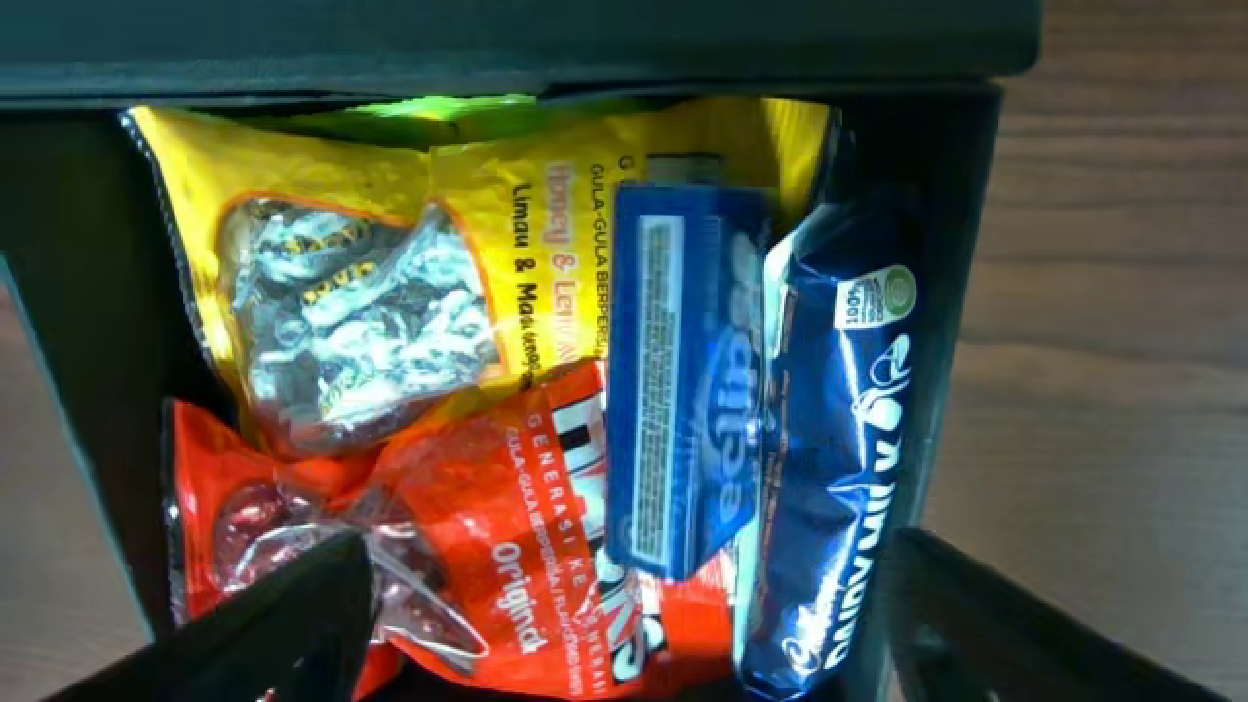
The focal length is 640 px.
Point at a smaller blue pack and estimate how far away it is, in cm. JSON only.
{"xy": [691, 231], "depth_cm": 11.5}
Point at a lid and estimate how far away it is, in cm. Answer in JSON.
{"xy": [88, 49], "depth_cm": 12.1}
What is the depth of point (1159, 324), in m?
0.189
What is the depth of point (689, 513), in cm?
12.9
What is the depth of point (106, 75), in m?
0.120
